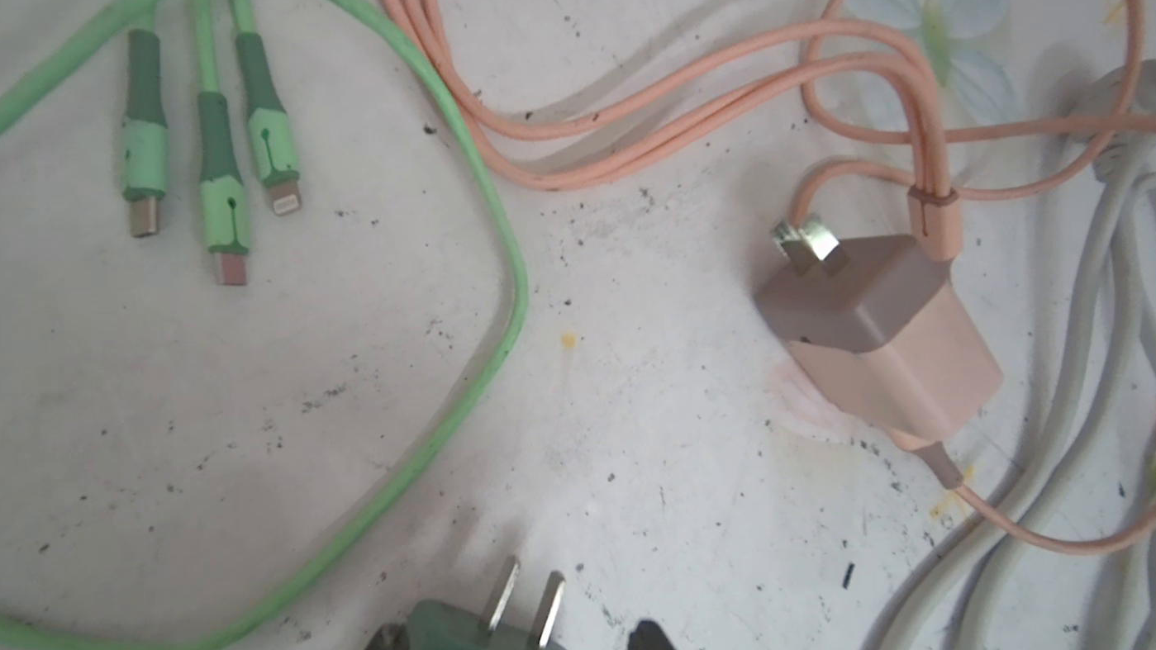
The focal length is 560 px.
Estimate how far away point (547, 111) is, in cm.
15.4
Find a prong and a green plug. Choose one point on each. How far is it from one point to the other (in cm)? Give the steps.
Prong: at (510, 564), depth ≈ 13.7 cm
Green plug: at (273, 148), depth ≈ 12.4 cm
Offset across the image ≈ 10.5 cm
Depth offset = 13.7 − 12.4 = 1.3 cm
Distance = √(offset across the image² + depth offset²) = √(10.5² + 1.3²) = 10.6 cm
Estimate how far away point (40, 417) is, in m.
0.110
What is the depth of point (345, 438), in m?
0.129
